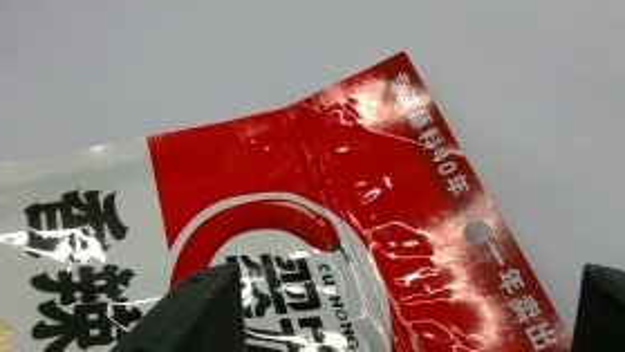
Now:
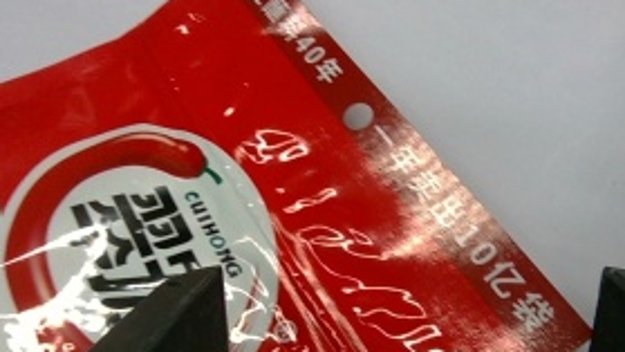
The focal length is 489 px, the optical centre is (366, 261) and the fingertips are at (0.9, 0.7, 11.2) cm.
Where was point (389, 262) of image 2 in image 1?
out of view
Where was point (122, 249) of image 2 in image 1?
[261, 303]
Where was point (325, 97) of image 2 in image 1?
[451, 208]
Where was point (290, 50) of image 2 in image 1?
[426, 158]
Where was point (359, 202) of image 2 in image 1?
[466, 308]
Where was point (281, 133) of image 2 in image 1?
[408, 229]
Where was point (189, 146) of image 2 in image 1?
[326, 222]
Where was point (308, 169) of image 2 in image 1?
[426, 267]
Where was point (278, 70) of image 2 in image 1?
[414, 174]
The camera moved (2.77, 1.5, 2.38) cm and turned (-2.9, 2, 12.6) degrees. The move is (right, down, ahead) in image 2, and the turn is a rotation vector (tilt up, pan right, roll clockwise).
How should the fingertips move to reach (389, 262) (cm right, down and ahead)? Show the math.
Same point in image 1: out of view, so can't triangulate
Estimated depth ≈ 11.4 cm
Right of the camera = (x - centre x) × depth / focal length = (389 - 366) × 11.4 / 489 = 0.5 cm
Down from the camera = (y - centre y) × depth / focal length = (262 - 261) × 11.4 / 489 = 0.0 cm
From the fingertips = (right, down, depth) - fingertips = (0.5, 0.0, 11.4) - (0.9, 0.7, 11.2) = (-0.4, -0.7, 0.2) cm
Would closing now pinch that exact spot? yes
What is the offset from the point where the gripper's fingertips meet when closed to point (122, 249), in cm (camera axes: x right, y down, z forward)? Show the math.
Same point in image 1: (261, 303)
Lens distortion: small
With the camera's turn undone = (261, 303) rotated by (2.9, -2, -12.6) degrees = (253, 302)
Disparity in x = 253 - 122 = 131 px
Pixels from centre = 253 - 366 = -113 px
Depth = (focal length × move right - pixels from centre × move ahead) / disparity = (489 × 2.77 - (-113) × 2.38) / 131 = (1354.53 - (-268.94)) / 131 = 1623.47 / 131 = 12.4 cm
Right of the camera = (x - centre x) × depth / focal length = (122 - 366) × 12.4 / 489 = -6.2 cm
Down from the camera = (y - centre y) × depth / focal length = (249 - 261) × 12.4 / 489 = -0.3 cm
From the fingertips = (right, down, depth) - fingertips = (-6.2, -0.3, 12.4) - (0.9, 0.7, 11.2) = (-7.1, -1.0, 1.2) cm
Would closing now pinch that exact spot? no
